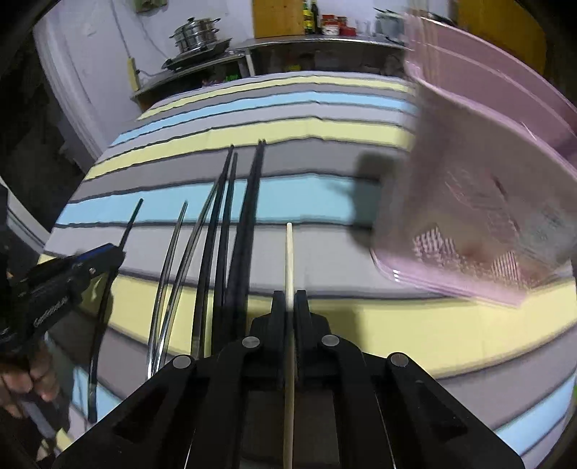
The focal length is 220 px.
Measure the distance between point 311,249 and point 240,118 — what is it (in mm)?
226

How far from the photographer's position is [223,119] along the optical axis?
0.274 m

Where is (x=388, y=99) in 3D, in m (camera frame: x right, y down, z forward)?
(0.157, -0.220, 0.263)

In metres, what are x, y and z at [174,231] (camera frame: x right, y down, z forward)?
(-0.097, -0.009, 0.173)

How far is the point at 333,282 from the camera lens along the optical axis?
131mm

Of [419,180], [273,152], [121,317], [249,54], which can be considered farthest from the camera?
[249,54]

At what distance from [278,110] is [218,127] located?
84mm

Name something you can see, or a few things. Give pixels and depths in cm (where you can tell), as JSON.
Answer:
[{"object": "pale wooden chopstick", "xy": [289, 252], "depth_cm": 14.2}, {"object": "pink utensil holder", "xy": [480, 202]}]

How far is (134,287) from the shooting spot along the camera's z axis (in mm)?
149

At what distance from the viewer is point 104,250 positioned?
0.149 m

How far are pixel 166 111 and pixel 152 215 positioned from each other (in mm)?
333

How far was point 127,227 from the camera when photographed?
0.616 feet

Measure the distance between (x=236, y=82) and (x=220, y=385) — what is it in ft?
1.716

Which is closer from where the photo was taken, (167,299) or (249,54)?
(167,299)

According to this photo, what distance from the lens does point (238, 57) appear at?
76.7 cm

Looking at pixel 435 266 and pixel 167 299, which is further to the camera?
pixel 167 299

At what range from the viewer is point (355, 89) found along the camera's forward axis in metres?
0.289

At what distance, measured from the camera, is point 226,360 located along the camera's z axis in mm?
64
